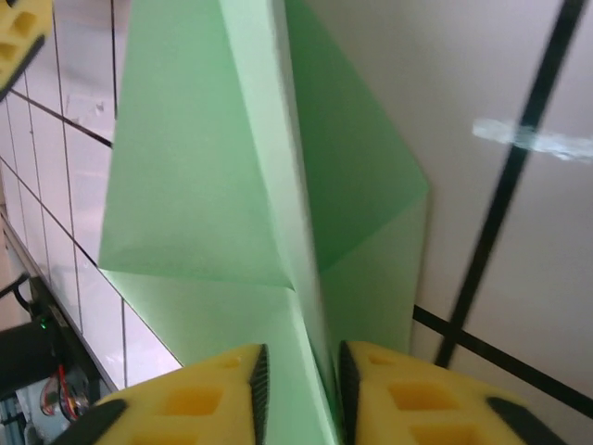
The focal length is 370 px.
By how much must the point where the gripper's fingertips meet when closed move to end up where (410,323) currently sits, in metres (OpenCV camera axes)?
(0.027, -0.010, 0.001)

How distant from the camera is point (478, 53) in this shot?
0.07 m

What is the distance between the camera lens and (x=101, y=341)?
305 millimetres

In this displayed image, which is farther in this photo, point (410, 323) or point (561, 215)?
point (410, 323)

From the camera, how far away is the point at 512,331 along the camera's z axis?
7.9 centimetres

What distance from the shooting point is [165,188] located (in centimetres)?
10.5

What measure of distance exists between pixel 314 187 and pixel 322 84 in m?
0.03

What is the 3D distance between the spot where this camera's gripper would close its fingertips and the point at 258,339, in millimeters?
21

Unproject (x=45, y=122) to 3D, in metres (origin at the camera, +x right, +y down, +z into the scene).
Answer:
(-0.211, -0.087, 0.306)

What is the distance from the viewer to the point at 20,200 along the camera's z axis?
44.8 cm

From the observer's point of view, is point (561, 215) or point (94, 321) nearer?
point (561, 215)

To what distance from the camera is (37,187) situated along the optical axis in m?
0.37

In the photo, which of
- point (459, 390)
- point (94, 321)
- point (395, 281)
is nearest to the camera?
point (459, 390)

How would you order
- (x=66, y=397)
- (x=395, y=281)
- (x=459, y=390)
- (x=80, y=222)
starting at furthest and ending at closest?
(x=66, y=397) > (x=80, y=222) > (x=395, y=281) > (x=459, y=390)

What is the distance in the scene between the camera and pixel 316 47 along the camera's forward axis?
9.5 cm

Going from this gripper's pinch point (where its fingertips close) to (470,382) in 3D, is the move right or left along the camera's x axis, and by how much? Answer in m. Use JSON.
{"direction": "right", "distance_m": 0.030}

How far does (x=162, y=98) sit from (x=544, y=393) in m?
0.12

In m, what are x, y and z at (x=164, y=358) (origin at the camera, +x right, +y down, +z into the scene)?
(-0.078, 0.078, 0.215)

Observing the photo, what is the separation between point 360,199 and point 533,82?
0.139 feet

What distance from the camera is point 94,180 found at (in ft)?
0.81

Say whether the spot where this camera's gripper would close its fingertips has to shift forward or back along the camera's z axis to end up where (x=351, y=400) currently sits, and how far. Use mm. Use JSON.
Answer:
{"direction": "back", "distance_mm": 19}

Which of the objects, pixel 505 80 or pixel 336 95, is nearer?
pixel 505 80

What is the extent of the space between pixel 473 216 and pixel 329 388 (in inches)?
2.00

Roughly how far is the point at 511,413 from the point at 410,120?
6.2cm

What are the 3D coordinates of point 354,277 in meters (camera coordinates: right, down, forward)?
(0.015, 0.013, 0.095)

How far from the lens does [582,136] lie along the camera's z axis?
6.5 cm
